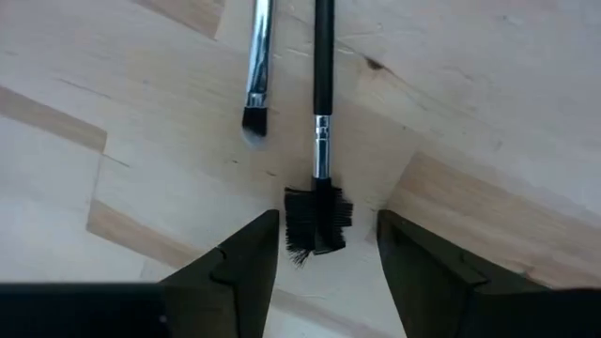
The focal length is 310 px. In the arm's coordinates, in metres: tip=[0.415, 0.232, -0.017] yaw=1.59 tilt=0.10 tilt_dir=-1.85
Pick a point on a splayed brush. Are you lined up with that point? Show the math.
Splayed brush: pixel (319, 189)
Where the gripper would land: (330, 221)
Error right in the image ~ -0.004 m
Error up in the image ~ 0.016 m
Image right, in the arm's axes = (cos(yaw), sin(yaw)) = (cos(1.59), sin(1.59)) = (-0.019, 1.000)
Image up, in the arm's axes = (-sin(yaw), cos(yaw)) = (-1.000, -0.019)
Move = error right * image right + error up * image up = -0.004 * (-0.019, 1.000) + 0.016 * (-1.000, -0.019) = (-0.016, -0.004) m
Target = tip + move = (0.415, 0.232) + (-0.016, -0.004) = (0.399, 0.228) m
Length of the move = sqrt((-0.016)**2 + (-0.004)**2) = 0.016 m
Lined up (within 0.02 m)? 0.016 < 0.02, so yes
